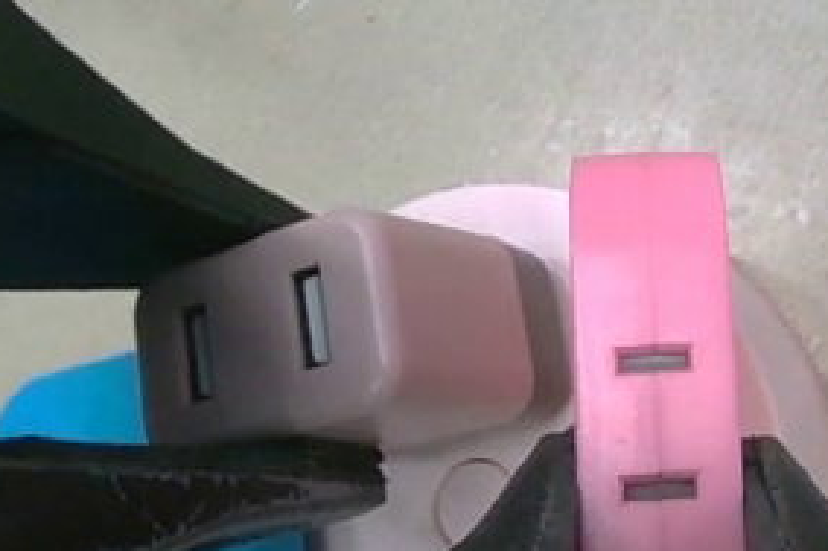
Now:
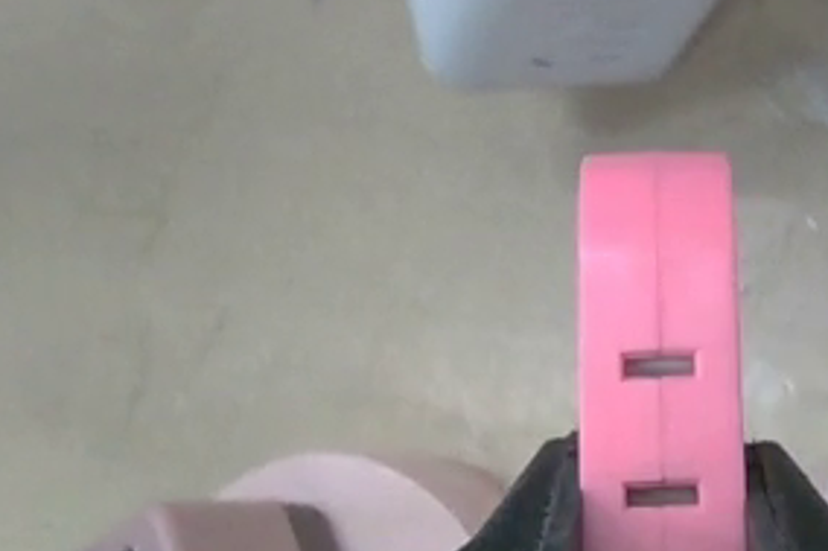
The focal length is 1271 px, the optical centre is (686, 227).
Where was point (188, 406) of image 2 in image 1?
[313, 8]
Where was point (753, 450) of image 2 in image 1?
on the gripper
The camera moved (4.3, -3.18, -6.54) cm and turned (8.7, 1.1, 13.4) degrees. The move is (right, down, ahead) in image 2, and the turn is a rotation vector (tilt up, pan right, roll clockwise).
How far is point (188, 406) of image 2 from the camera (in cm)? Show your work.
In image 1: (313, 8)
Lens distortion: small
Without the rotation = (313, 8) rotated by (-8.7, -1.1, -13.4) degrees = (272, 295)
Disparity in y = 295 - 406 = -111 px
Pixels from centre = 295 - 227 = 68 px
Depth = (focal length * move down - pixels from centre * move ahead) / disparity = (1271 * (-3.18) - 68 * (-6.54)) / (-111) = (-4041.78 - (-444.72)) / (-111) = -3597.06 / (-111) = 32.4 cm
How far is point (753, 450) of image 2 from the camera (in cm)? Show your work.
In image 1: it moves with the camera, so can't triangulate
Depth ≈ 13.5 cm
